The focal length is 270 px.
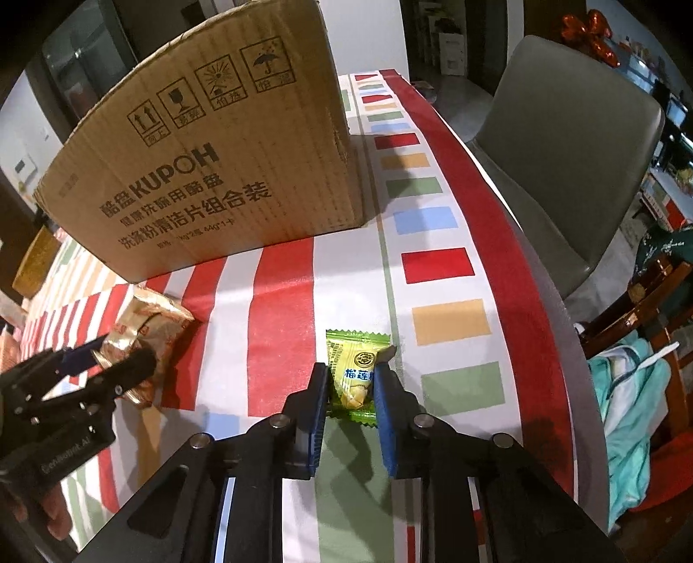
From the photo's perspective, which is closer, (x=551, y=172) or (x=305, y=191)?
(x=305, y=191)

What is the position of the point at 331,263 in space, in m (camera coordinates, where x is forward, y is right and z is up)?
(0.165, -0.012, 0.021)

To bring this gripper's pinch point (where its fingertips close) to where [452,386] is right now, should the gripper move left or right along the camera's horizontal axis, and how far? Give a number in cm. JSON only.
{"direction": "right", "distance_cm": 4.8}

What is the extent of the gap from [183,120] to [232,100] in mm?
26

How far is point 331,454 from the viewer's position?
0.369ft

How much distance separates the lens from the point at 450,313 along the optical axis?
0.136 metres

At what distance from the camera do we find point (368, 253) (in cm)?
16.3

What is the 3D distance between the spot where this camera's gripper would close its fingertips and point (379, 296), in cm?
4.5

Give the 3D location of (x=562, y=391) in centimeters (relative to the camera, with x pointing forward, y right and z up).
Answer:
(10.1, 11.2, -4.9)

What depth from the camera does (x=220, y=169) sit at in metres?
0.116

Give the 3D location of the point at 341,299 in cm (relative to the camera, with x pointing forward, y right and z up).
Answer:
(15.2, -0.5, -0.1)

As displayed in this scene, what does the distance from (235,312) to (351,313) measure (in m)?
0.076

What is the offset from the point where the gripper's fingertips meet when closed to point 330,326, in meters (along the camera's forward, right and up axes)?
(0.016, -0.012, 0.021)

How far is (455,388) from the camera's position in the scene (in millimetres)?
117

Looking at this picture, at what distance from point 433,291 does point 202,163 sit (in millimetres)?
142

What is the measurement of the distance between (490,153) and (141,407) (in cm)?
77.9

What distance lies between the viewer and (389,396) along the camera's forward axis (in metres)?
0.095

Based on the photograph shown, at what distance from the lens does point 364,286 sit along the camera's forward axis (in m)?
0.153

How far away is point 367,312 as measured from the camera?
0.145 m

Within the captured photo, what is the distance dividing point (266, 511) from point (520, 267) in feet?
0.555

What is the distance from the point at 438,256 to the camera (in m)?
0.153

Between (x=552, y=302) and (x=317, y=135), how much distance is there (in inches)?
6.11

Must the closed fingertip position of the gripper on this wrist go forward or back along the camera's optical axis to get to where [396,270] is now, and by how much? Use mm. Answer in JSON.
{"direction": "forward", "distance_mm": 25}

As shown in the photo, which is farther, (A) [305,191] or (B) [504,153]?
(B) [504,153]

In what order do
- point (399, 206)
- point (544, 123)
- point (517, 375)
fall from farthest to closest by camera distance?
point (544, 123), point (399, 206), point (517, 375)

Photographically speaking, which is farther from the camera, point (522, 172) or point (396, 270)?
point (522, 172)

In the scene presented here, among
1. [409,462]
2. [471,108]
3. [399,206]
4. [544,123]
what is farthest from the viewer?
[471,108]
